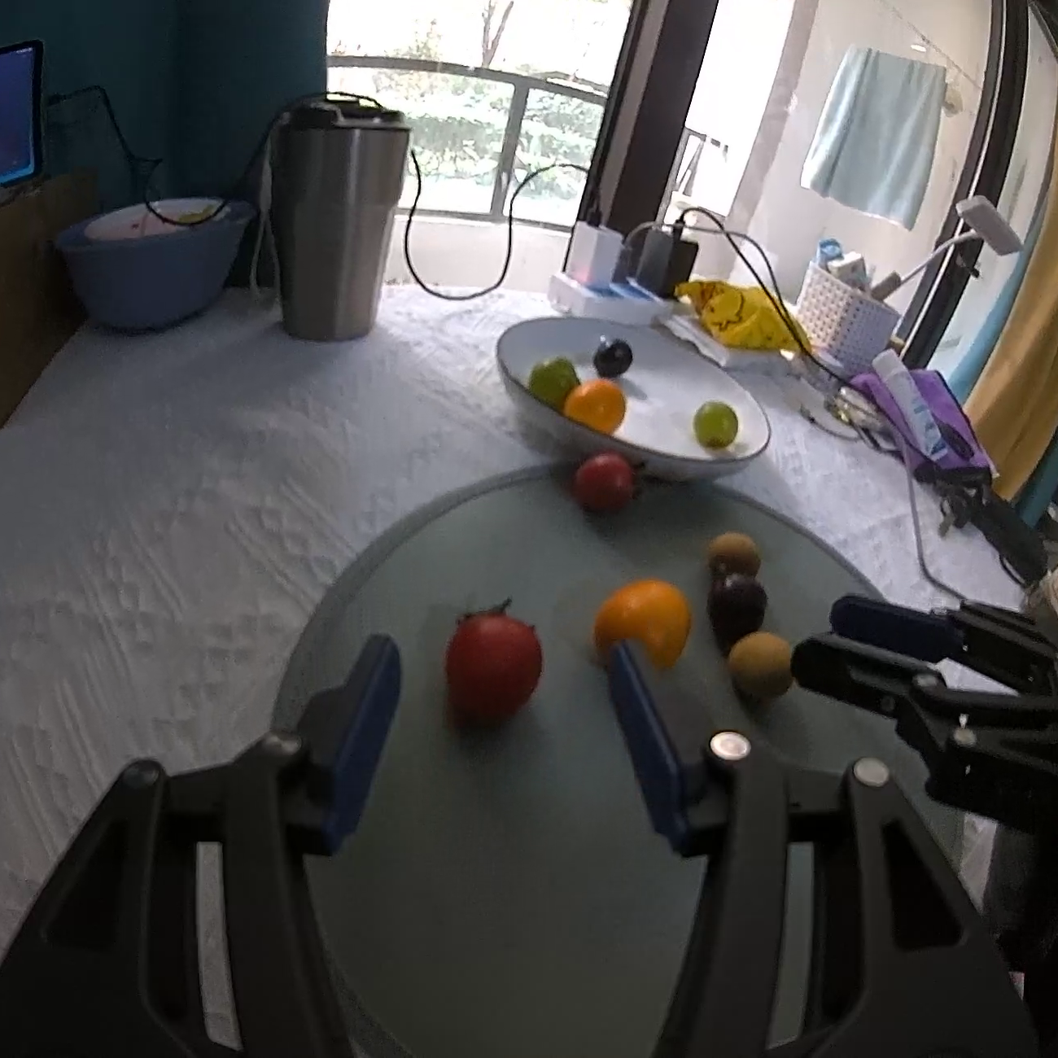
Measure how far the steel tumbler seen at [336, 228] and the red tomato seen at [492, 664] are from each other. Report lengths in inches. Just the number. 10.5
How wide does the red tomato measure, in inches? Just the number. 1.2
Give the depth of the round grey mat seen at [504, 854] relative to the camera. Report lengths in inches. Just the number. 4.8
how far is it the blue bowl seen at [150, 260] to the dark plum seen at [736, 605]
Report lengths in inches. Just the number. 15.0
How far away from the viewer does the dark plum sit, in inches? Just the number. 7.1
